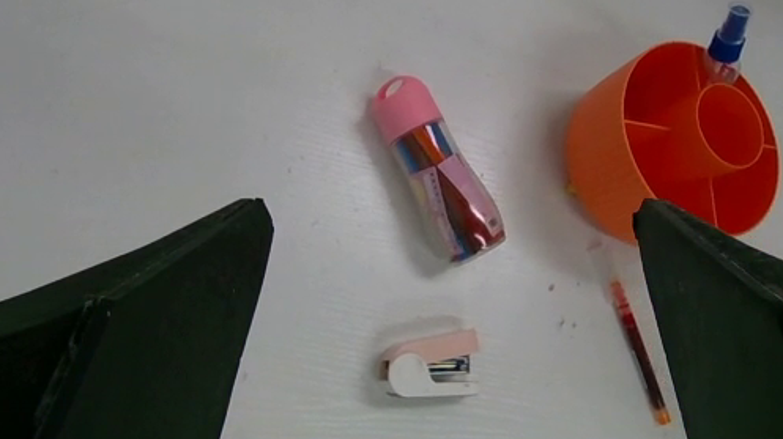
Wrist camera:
the orange organizer tub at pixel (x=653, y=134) sideways correction	Right 0.130 meters
forward distance from the gripper tips along the gripper's axis to the orange organizer tub	0.196 meters
